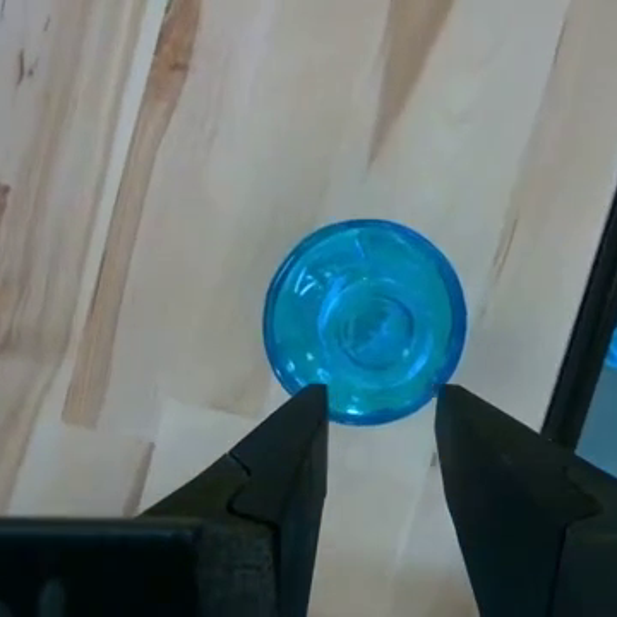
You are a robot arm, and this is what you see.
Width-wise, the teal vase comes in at 6.7 cm.
